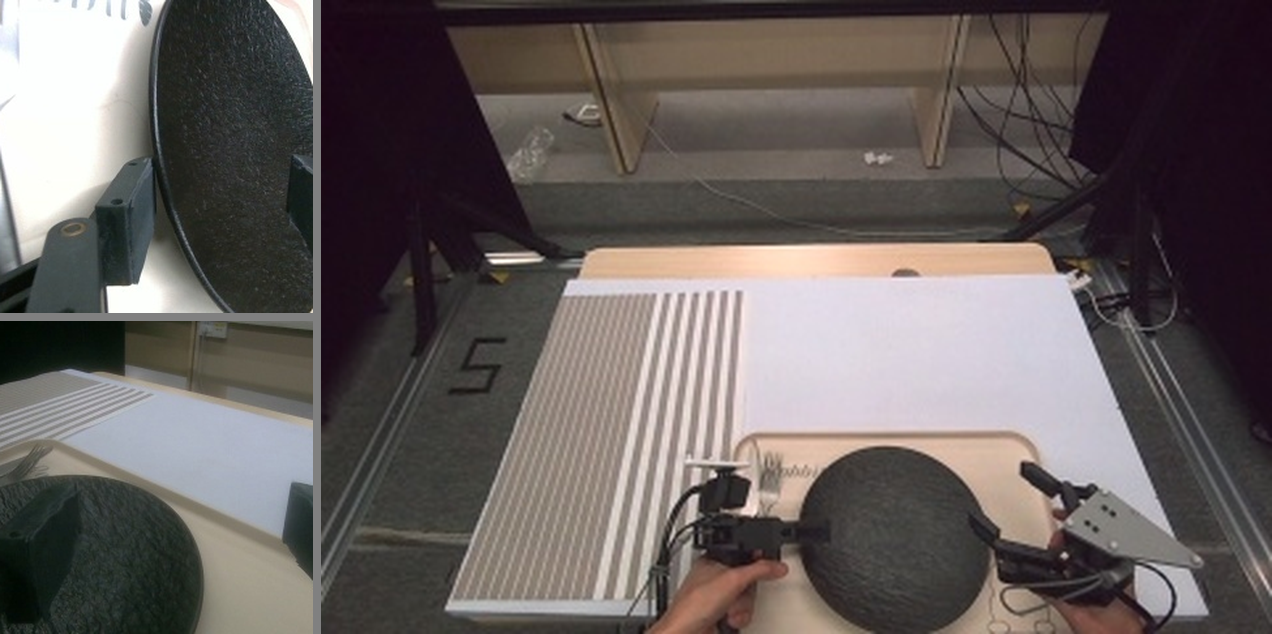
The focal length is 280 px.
The camera's distance to the plate at (230, 131) comes out to 16 centimeters.
The spot at pixel (243, 254) lies at a distance from the plate at (230, 131) of about 7 centimeters.
The estimated depth of the spot at pixel (205, 58) from the camera is 15 centimeters.
In camera coordinates, the spot at pixel (237, 41) has a depth of 17 centimeters.
The distance from the camera to the spot at pixel (259, 72) is 19 centimeters.
In camera coordinates, the spot at pixel (236, 149) has a depth of 16 centimeters.
